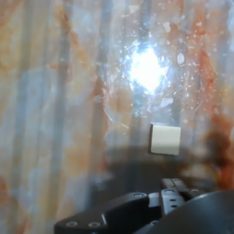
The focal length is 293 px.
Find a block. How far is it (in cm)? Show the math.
Pixel: (164, 139)
Edge pixels: (163, 154), (165, 125)
Size in the image = sqrt((165 - 163)**2 + (154 - 125)**2) = 29 px
Real size ~ 3.0 cm
Depth = focal length * real size / size in the image = 293 * 3.0 / 29 = 30.3 cm
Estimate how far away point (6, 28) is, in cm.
34.4
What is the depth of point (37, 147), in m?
0.35
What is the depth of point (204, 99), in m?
0.34
